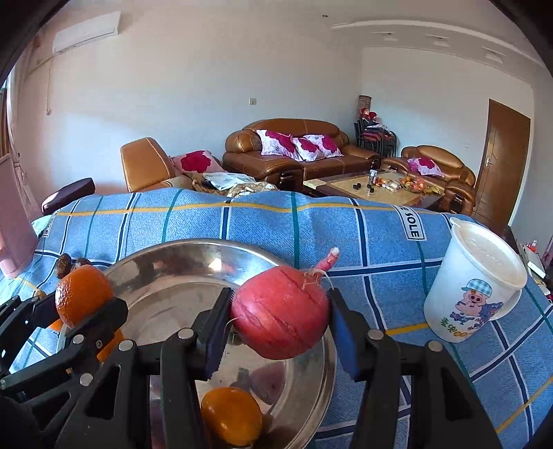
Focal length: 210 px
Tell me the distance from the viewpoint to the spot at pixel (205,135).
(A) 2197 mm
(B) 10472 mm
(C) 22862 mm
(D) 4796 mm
(A) 2197 mm
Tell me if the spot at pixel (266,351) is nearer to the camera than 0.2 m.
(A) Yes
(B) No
(A) Yes
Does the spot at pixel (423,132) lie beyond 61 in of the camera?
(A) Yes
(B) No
(A) Yes
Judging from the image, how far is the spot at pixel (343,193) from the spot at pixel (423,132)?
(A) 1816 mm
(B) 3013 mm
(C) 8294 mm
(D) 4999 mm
(B) 3013 mm
